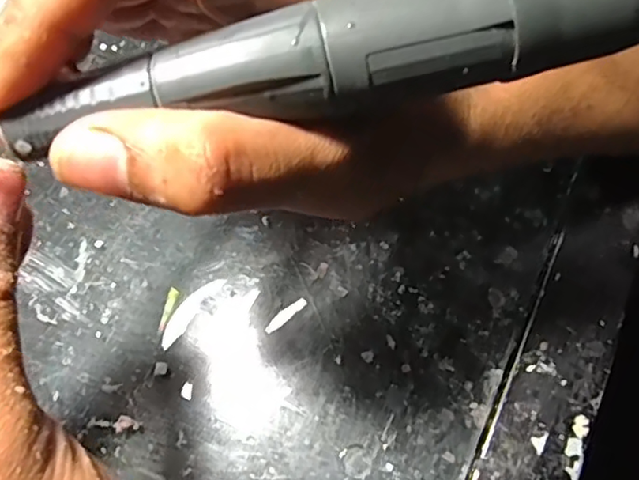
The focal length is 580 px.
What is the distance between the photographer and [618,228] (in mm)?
241

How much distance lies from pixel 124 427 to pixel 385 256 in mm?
117

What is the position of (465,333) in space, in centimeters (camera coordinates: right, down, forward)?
(5.7, 3.4, 22.9)

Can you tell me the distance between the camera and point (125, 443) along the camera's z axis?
0.745ft

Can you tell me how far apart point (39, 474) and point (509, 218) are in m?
0.19

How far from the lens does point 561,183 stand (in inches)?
9.77

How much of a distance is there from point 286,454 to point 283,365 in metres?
0.03

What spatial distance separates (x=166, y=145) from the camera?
0.11m

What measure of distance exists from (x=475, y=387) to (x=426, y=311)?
0.03 metres

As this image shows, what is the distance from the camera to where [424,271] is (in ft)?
0.79

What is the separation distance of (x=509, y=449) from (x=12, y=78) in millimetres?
195

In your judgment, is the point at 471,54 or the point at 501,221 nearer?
the point at 471,54

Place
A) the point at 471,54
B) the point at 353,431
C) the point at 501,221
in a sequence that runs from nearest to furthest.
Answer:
the point at 471,54 → the point at 353,431 → the point at 501,221

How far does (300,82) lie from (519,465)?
0.538 ft

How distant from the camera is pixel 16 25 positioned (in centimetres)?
10.9

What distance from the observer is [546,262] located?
240mm

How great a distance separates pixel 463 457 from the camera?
217mm

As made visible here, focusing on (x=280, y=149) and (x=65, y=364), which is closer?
(x=280, y=149)

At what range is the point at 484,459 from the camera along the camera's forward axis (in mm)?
216

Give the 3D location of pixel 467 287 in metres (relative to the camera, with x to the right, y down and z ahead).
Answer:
(0.061, 0.018, 0.237)

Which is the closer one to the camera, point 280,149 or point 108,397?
point 280,149

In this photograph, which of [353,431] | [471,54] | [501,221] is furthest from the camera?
[501,221]

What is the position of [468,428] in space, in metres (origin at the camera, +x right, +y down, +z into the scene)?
(0.055, 0.066, 0.220)
